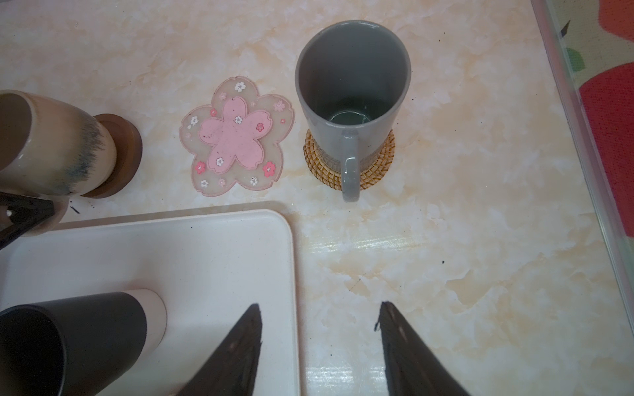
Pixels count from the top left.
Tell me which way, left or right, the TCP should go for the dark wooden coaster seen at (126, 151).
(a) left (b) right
a
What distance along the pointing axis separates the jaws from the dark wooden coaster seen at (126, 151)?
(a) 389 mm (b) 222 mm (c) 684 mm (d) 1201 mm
b
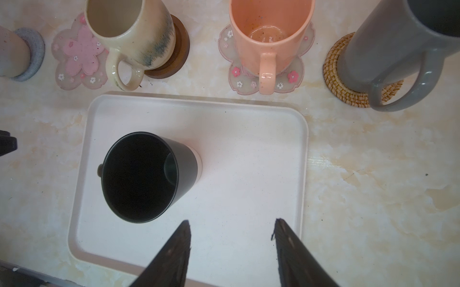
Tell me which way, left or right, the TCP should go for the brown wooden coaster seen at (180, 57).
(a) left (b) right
a
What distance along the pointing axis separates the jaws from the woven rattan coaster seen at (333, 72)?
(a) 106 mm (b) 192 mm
b
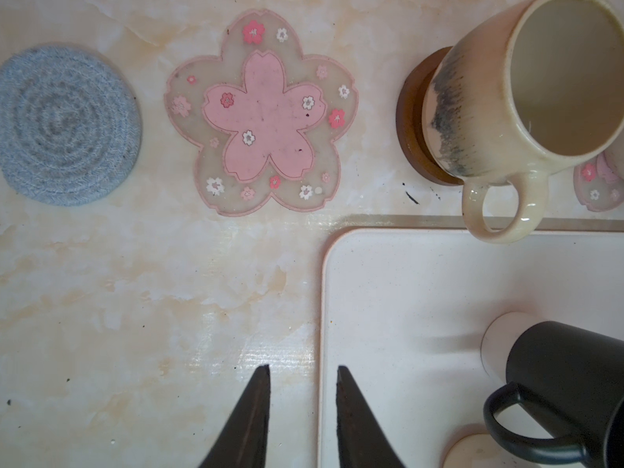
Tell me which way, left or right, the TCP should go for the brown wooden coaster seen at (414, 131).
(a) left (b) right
b
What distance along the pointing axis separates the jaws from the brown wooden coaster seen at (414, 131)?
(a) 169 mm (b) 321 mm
a
